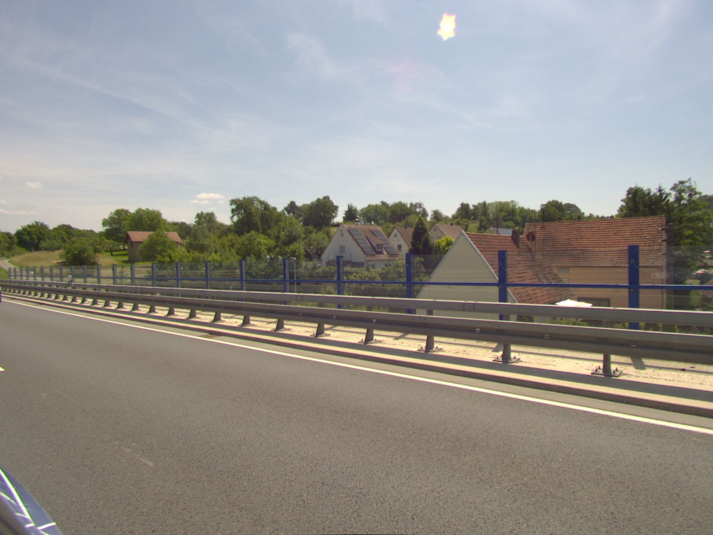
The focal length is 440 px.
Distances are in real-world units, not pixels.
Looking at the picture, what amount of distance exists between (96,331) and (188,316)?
2.27 meters

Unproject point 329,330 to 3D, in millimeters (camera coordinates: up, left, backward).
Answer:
(-1295, 563, -9492)

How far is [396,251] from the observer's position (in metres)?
70.7

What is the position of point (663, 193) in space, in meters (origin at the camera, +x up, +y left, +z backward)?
(9.67, -41.34, -59.18)

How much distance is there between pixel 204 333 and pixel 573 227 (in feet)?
176

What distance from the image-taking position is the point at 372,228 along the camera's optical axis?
7187 cm

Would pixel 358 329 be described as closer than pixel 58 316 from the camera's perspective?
Yes

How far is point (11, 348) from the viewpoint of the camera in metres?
8.71

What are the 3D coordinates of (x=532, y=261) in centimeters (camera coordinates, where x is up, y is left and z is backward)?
(49, -1629, -4085)

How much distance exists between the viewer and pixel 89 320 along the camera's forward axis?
45.8 feet

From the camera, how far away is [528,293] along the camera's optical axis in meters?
34.3

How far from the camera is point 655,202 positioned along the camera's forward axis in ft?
187

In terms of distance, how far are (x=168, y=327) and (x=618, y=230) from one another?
52859 mm

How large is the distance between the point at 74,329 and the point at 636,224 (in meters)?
55.1

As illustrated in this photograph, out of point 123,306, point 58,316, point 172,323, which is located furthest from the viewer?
point 123,306

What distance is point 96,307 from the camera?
1725 centimetres

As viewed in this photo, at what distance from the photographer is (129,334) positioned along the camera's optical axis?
34.4 ft

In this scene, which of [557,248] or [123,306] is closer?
[123,306]

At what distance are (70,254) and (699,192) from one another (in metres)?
101

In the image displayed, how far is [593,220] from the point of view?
175ft

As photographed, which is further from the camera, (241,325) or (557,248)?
(557,248)

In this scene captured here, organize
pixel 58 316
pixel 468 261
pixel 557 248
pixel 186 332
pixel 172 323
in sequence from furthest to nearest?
pixel 557 248 → pixel 468 261 → pixel 58 316 → pixel 172 323 → pixel 186 332

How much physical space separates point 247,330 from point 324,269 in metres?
47.4
